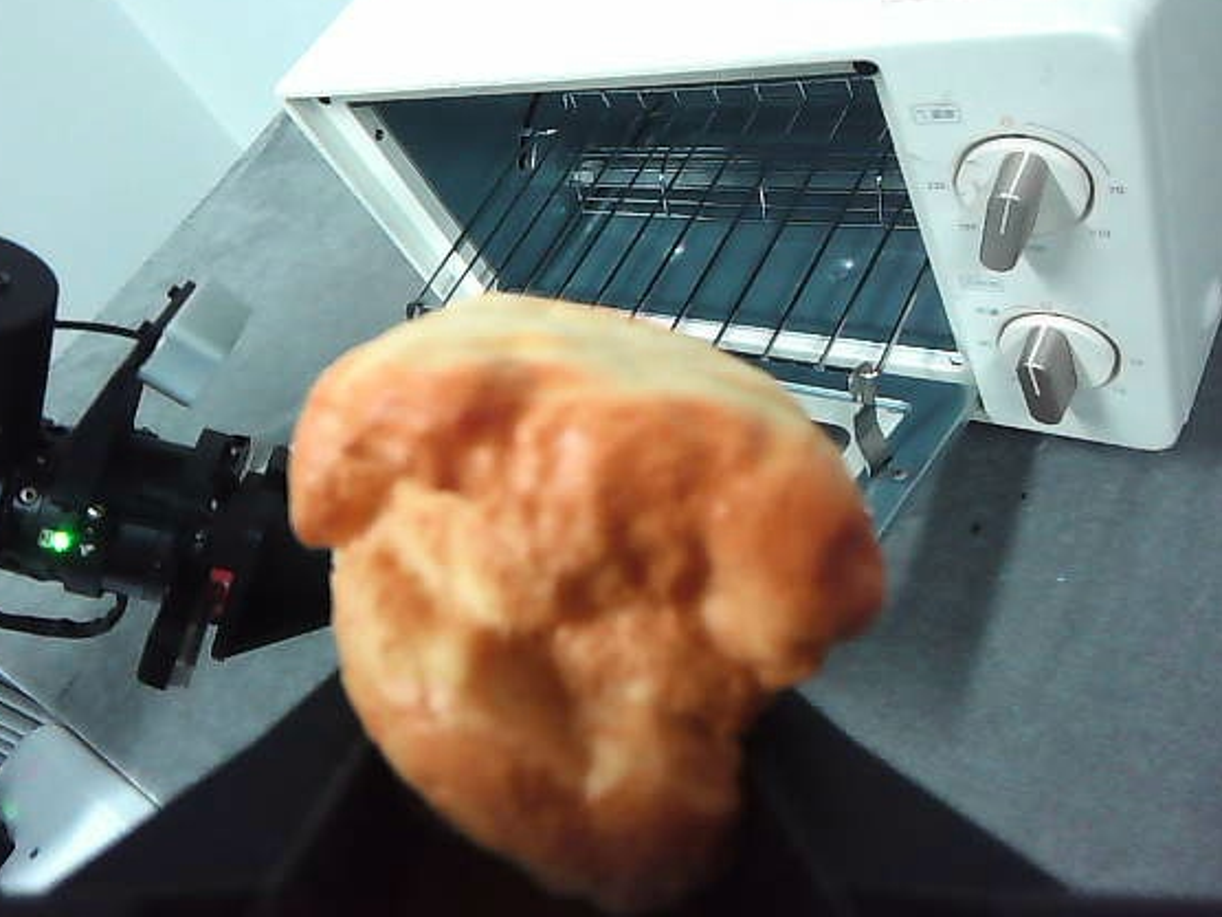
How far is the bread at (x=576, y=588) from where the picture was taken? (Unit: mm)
75 mm, roughly.
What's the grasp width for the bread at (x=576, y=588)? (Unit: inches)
roughly 1.8 in
